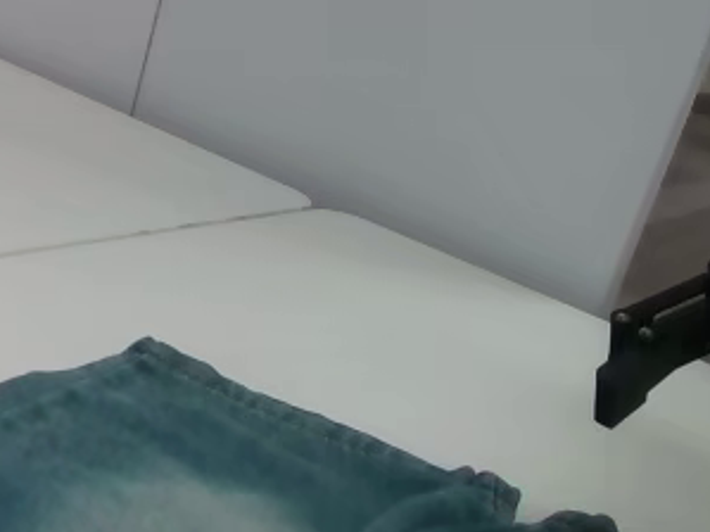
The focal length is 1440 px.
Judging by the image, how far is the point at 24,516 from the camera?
0.459m

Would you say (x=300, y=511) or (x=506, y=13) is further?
(x=506, y=13)

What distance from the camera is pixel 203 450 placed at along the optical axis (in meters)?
0.549

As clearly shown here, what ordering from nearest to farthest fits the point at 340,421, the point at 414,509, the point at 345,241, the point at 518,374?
the point at 414,509
the point at 340,421
the point at 518,374
the point at 345,241

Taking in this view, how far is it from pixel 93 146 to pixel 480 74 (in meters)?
0.264

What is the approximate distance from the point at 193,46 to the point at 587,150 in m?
0.305

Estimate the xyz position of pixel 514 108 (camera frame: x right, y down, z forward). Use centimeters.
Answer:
(10.6, -10.5, 98.2)

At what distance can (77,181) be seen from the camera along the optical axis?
873mm

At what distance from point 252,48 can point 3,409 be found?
56.8 cm

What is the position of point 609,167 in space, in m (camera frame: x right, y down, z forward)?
(0.166, -0.064, 0.962)

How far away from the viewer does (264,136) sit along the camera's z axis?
106.2 centimetres

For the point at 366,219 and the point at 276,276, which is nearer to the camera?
the point at 276,276

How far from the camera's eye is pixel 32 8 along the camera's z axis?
3.693 feet

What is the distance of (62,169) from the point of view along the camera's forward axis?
89.4 centimetres

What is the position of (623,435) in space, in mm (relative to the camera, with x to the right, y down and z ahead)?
(134, 85, 727)

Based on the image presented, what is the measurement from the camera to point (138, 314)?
27.03 inches

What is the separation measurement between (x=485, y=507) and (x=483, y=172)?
1.600 feet

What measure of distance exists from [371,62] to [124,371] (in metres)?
0.471

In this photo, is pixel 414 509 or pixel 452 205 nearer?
pixel 414 509

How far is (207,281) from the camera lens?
0.767m

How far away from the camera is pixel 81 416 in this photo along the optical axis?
544 millimetres

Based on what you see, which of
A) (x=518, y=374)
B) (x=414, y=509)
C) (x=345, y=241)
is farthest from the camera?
(x=345, y=241)

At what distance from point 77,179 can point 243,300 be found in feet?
0.595
